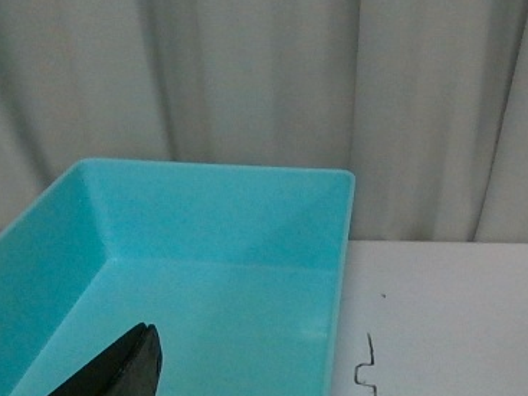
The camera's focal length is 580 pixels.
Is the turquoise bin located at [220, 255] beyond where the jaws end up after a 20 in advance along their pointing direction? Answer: no
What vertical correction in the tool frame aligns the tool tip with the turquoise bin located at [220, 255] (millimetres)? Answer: It's 233 mm down in the gripper's frame.
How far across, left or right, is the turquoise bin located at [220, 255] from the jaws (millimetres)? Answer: 109 mm to the left, more or less.
